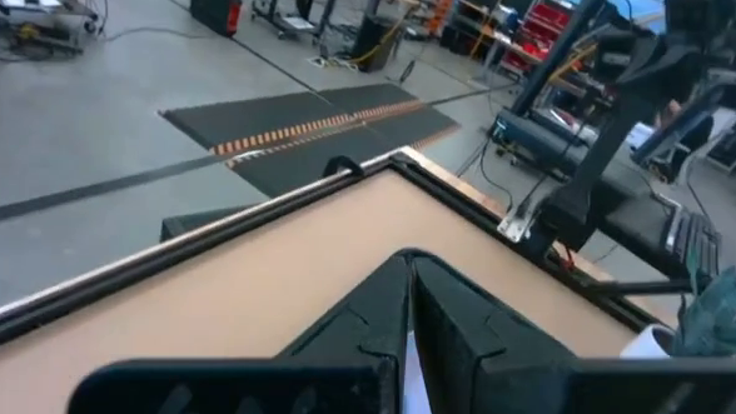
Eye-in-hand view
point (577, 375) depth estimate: 0.035 metres.
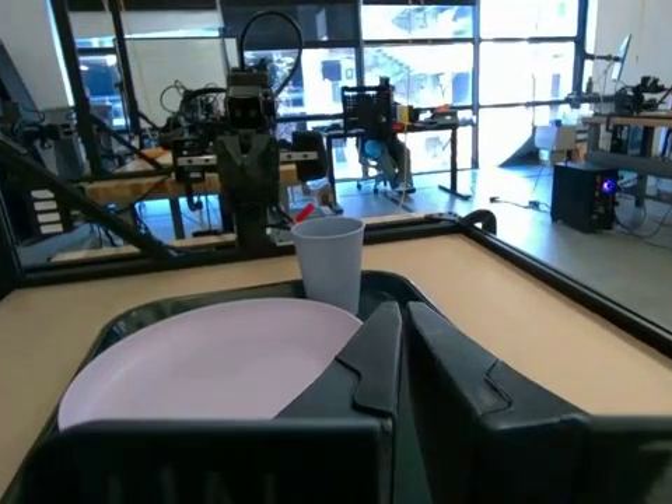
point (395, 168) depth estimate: 3.734 metres.
